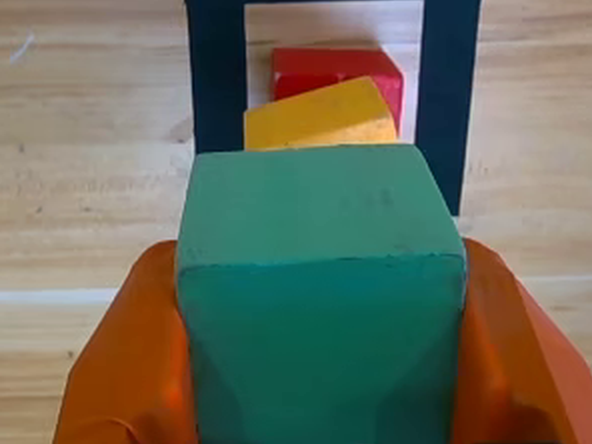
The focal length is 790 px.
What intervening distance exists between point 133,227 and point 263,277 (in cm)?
19.6

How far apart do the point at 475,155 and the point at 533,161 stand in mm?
23

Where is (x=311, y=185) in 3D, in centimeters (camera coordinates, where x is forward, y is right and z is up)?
(13.1, 0.2, 0.6)

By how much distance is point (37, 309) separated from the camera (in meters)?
0.31

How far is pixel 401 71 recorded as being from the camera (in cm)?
28.4

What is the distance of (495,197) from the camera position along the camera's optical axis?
0.31m

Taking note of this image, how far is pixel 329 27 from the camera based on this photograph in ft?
0.91

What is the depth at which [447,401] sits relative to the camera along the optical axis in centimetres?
12.5

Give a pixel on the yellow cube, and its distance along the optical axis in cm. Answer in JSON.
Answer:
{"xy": [325, 115], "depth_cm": 22.2}

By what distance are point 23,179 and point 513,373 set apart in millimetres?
231

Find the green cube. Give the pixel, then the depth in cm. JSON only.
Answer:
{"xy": [321, 287], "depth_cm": 11.6}

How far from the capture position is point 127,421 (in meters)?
0.10

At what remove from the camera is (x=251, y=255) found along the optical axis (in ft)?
0.38

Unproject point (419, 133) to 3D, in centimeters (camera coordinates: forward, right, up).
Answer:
(29.4, 4.5, 3.3)

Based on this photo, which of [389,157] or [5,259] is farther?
[5,259]

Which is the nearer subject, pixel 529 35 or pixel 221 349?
pixel 221 349

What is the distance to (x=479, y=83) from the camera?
0.29 metres

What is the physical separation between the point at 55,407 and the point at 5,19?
163mm

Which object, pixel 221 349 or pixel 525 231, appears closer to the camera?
pixel 221 349
